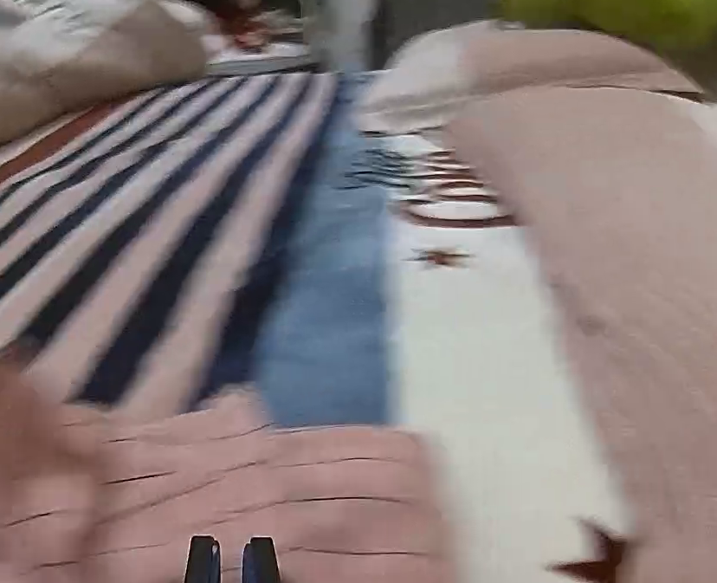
Give me the depth of the spot at x=612, y=196.
[A] 270 cm
[B] 68 cm
[C] 136 cm
[D] 34 cm
[D] 34 cm
which one closer to camera, the spot at x=172, y=532 or the spot at x=619, y=174?
[A] the spot at x=619, y=174
[B] the spot at x=172, y=532
[B] the spot at x=172, y=532
Is the spot at x=341, y=383 less than 20 cm from the camera?
[A] Yes
[B] No
[B] No
